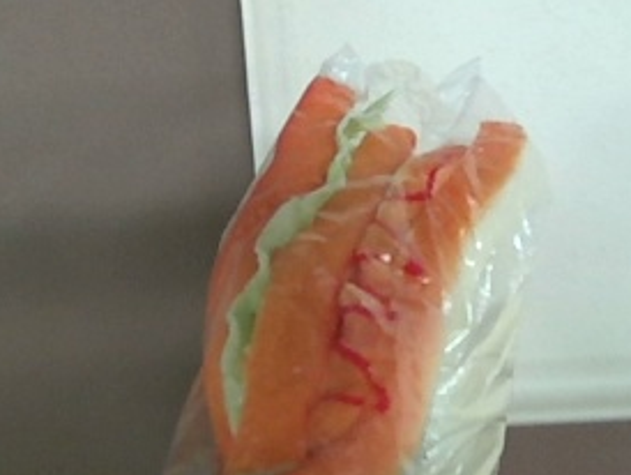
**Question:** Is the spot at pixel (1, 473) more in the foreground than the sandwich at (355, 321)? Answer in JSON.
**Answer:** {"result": false}

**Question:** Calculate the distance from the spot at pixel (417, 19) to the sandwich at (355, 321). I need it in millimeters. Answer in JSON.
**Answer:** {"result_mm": 185}

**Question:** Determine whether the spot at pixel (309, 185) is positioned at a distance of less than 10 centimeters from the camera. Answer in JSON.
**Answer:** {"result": false}

